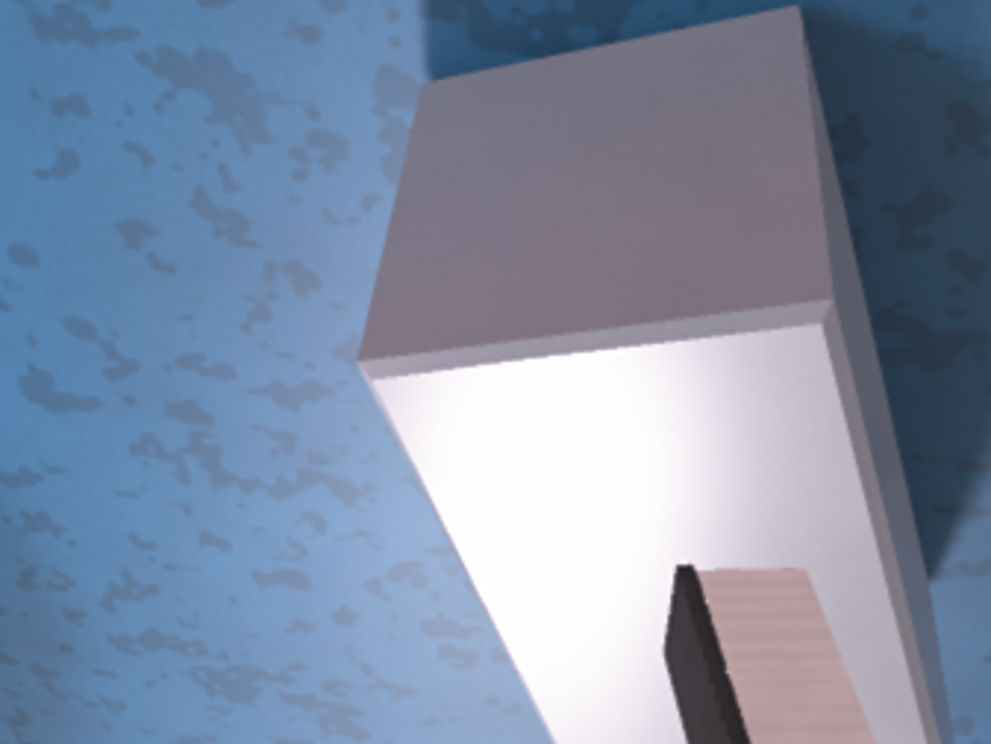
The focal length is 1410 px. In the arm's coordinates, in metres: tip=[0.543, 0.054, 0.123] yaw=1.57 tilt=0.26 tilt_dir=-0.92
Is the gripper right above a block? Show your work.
Block: at (654, 401)
Spot straight below the gripper: (254, 50)
Offset right in the image ≈ 0.050 m
Offset up in the image ≈ -0.001 m
Image right, in the arm's axes = (cos(yaw), sin(yaw)) = (cos(1.57), sin(1.57)) = (0.001, 1.000)
Image up, in the arm's axes = (-sin(yaw), cos(yaw)) = (-1.000, 0.001)
Move = offset right × image right + offset up × image up = 0.050 × (0.001, 1.000) + (-0.001) × (-1.000, 0.001) = (0.001, 0.050) m
New position = tip + move = (0.543, 0.054) + (0.001, 0.050) = (0.544, 0.104) m
Length of the move = √(0.001² + 0.050²) = 0.050 m
Lined up (within 0.02 m)? 0.050 ≥ 0.02, so no
